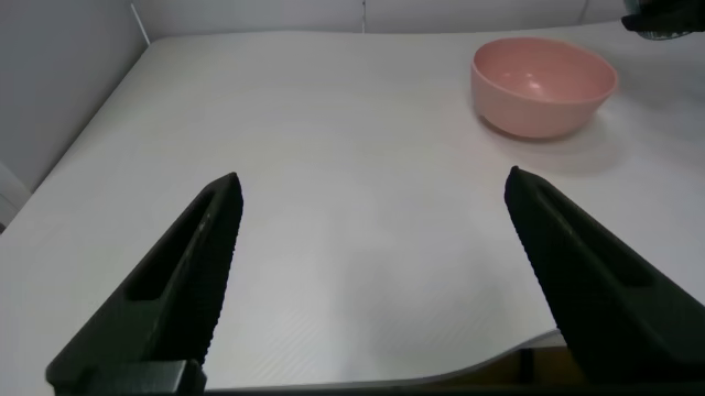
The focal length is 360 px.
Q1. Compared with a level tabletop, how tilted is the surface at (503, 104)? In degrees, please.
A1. 69°

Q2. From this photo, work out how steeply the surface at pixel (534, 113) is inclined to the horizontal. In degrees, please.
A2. 71°

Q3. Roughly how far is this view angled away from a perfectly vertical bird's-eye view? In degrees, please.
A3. 43°

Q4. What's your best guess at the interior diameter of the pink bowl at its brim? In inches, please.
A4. 5.3 inches

